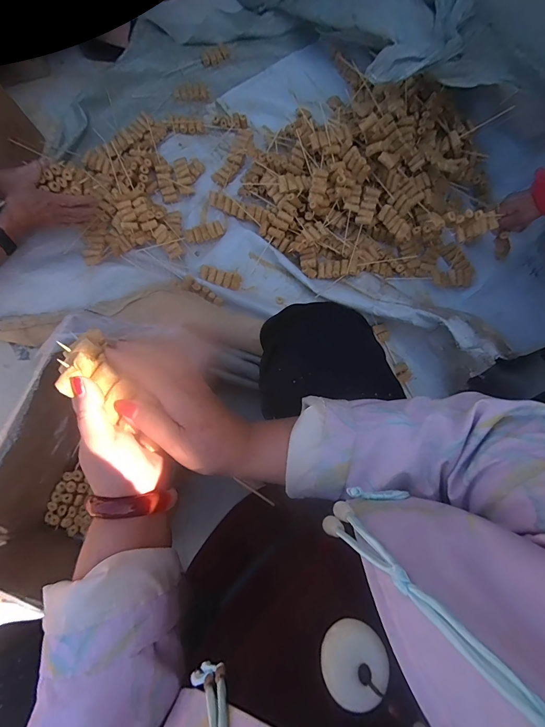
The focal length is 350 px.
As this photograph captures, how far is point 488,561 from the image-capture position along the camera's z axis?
0.590 ft

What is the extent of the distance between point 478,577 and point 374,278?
0.735 meters

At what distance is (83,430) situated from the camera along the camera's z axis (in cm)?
27.5

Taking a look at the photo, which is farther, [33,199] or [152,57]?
[152,57]

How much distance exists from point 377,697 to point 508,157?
1.155 metres

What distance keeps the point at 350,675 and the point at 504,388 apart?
27.08 inches

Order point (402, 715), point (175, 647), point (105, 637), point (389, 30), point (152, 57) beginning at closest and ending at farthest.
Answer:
point (402, 715) < point (105, 637) < point (175, 647) < point (389, 30) < point (152, 57)

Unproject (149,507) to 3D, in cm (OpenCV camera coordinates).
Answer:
(-9.8, 11.5, 28.1)

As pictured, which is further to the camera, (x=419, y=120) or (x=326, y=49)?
(x=326, y=49)

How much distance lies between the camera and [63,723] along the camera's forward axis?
0.219m

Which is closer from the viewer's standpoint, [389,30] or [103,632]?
[103,632]

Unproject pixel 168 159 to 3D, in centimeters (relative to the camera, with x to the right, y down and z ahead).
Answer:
(-27.9, -55.1, 95.1)

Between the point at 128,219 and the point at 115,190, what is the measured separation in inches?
3.70

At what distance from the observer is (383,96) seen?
2.647 feet

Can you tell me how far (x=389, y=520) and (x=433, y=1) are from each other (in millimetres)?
1094

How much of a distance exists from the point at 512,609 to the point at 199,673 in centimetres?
18.3

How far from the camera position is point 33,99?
0.988m

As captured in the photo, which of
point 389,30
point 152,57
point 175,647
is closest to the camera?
point 175,647

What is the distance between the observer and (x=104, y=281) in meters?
0.833

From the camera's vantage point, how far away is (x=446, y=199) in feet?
2.960

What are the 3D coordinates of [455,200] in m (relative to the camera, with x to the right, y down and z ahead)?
(0.477, -0.424, 0.916)

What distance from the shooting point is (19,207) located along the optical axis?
2.227ft

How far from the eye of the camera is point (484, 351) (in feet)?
2.194
